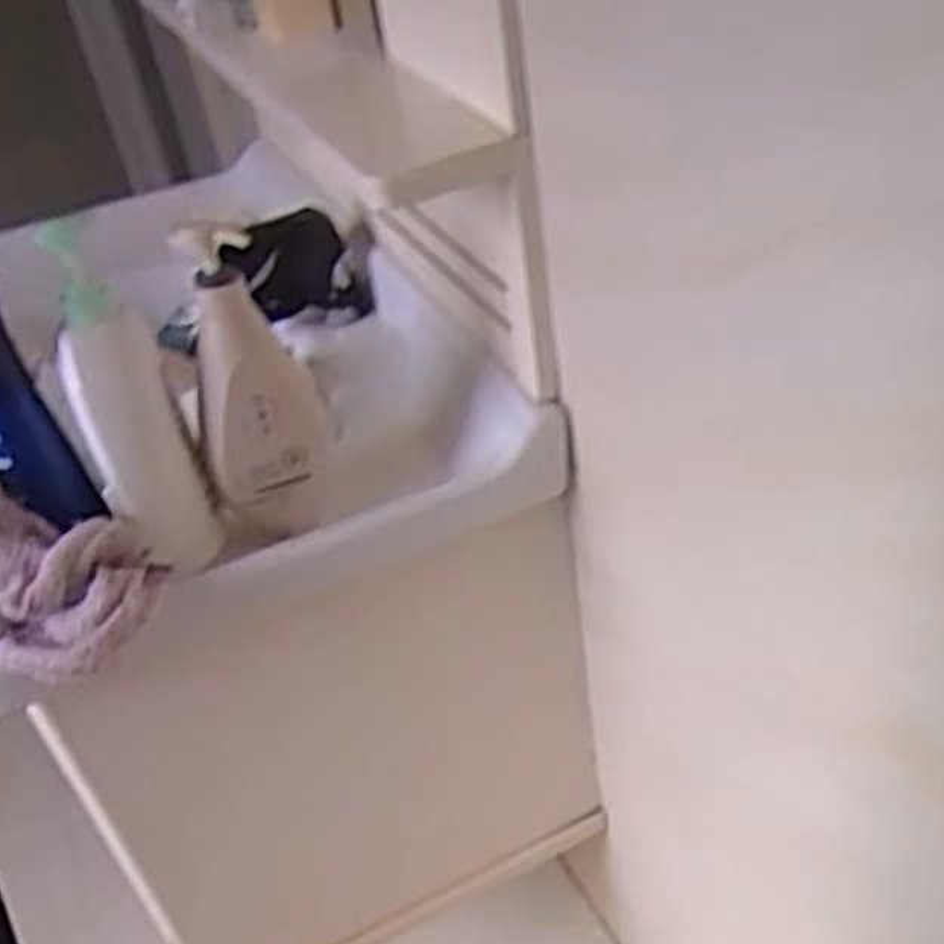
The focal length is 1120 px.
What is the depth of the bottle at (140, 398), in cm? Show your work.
Endpoints: (55, 221), (185, 575)
Actual size ≈ 27.4 cm
Size in the image = sqrt((185 - 55)^2 + (575 - 221)^2) = 377 px
Distance = focal length * actual size / size in the image = 1120 * 27.4 / 377 = 81.4 cm
